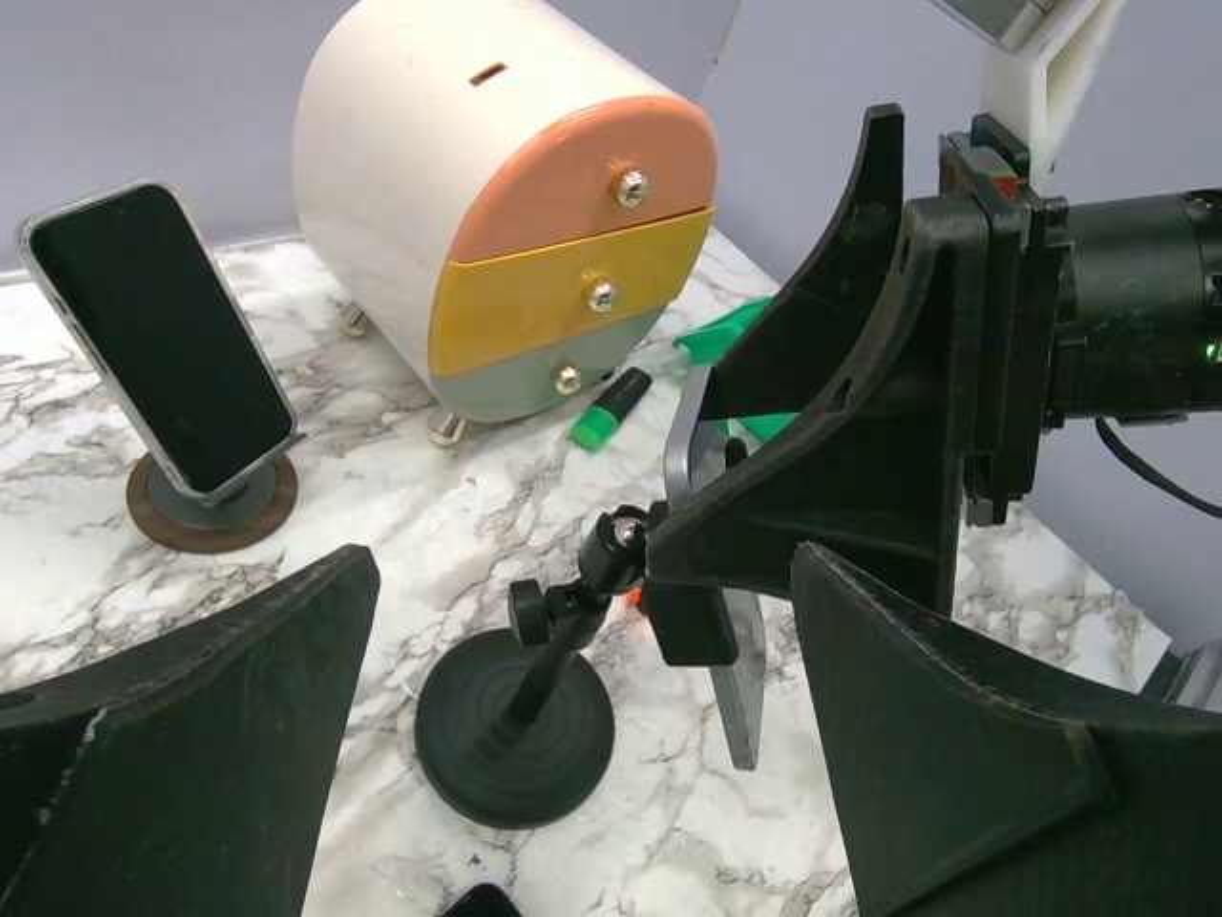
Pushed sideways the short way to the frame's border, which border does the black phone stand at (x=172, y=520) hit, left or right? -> left
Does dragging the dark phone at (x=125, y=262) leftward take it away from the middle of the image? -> yes
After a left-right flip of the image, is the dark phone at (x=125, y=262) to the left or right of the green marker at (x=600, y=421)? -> right
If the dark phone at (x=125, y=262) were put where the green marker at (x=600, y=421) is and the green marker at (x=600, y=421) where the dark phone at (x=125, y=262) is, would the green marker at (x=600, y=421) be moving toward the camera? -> yes
